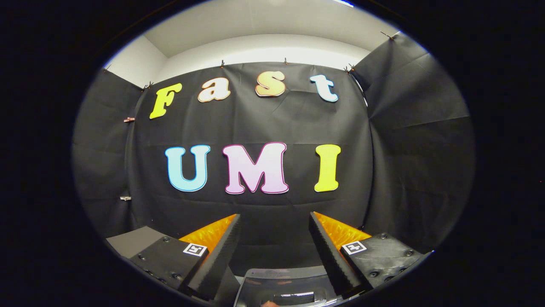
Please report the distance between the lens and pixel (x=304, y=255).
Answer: Roughly 689 millimeters.
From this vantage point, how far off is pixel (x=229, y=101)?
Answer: Its depth is about 760 millimeters.
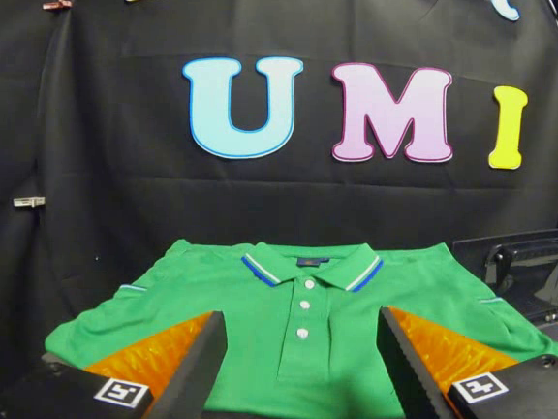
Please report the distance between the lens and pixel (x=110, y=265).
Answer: Roughly 904 millimeters.
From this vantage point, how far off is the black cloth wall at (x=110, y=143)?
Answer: Its depth is about 809 millimeters.
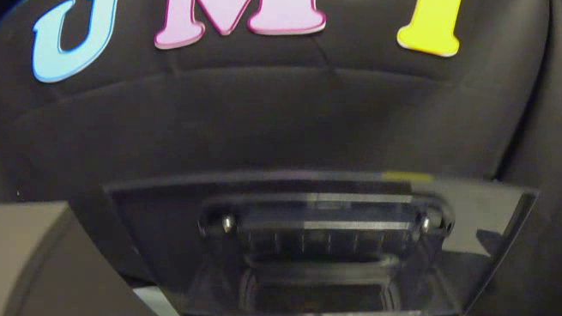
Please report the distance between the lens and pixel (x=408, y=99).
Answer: Roughly 585 millimeters.
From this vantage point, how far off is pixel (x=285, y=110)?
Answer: Its depth is about 605 millimeters.
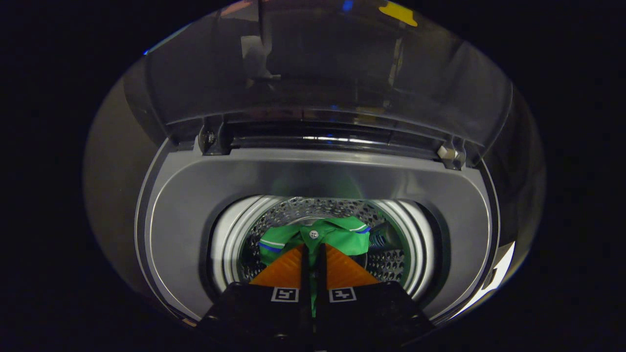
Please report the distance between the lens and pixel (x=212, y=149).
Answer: Roughly 118 millimeters.
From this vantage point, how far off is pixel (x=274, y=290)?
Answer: Its depth is about 65 millimeters.
